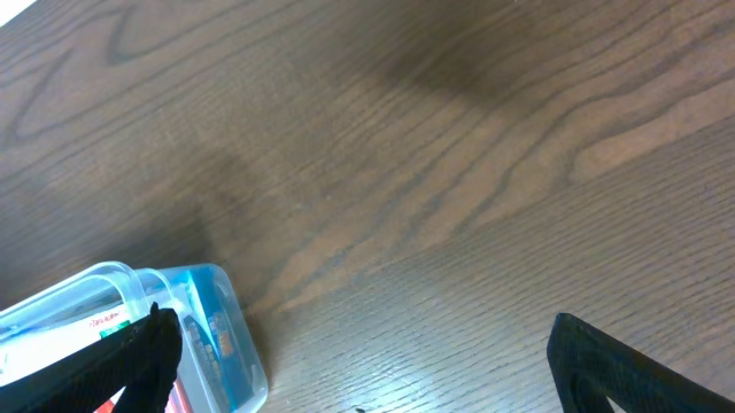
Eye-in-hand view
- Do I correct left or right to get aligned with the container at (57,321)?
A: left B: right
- A
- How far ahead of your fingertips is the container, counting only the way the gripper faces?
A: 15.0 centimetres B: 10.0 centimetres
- B
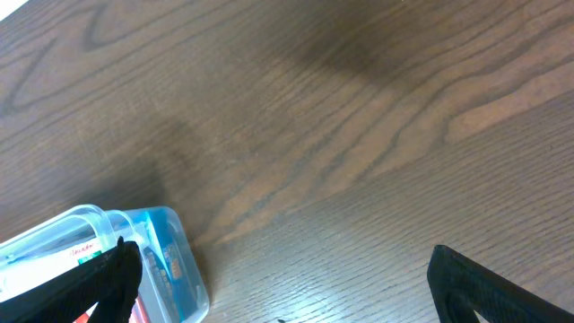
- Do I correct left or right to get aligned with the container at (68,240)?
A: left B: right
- A
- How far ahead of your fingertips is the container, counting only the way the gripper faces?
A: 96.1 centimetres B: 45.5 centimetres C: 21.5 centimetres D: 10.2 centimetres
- D
